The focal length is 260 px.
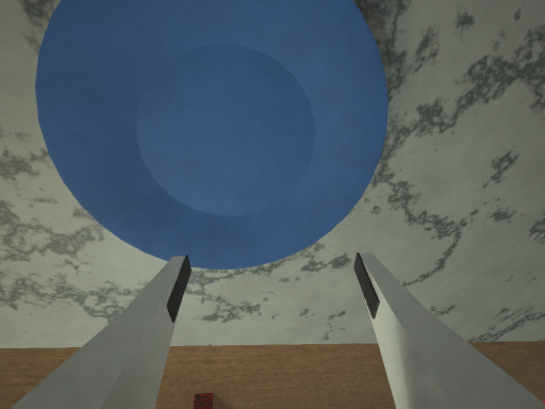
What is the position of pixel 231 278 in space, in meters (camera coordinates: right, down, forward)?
(-0.050, 0.091, 0.325)

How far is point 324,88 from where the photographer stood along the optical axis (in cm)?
21.0

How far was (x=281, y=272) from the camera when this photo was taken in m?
0.333

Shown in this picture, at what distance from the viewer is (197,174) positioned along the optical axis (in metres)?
0.238

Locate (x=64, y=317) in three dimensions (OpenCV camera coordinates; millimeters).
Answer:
(-250, 136, 318)

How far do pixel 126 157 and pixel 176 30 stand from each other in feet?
0.340

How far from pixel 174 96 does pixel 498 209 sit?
1.278 ft

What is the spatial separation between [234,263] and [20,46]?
0.767 feet

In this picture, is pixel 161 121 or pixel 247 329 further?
pixel 247 329

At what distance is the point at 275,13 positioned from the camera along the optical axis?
175 mm

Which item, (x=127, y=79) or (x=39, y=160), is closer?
(x=127, y=79)

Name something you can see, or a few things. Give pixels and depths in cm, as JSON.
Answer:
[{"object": "plate", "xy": [213, 120], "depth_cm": 21.5}]

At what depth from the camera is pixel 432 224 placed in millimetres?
327

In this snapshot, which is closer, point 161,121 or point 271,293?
point 161,121

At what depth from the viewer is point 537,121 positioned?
0.268m

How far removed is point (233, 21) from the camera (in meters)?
0.178

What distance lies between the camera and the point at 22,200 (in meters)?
0.231

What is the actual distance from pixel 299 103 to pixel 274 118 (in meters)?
0.024
